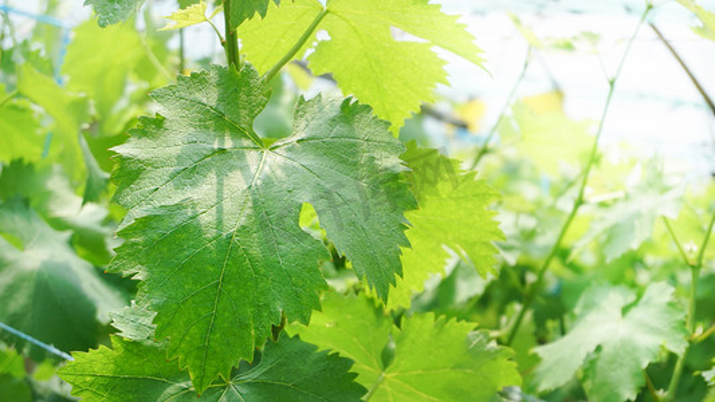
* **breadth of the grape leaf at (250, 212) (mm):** 145
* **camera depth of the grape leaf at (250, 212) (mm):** 529
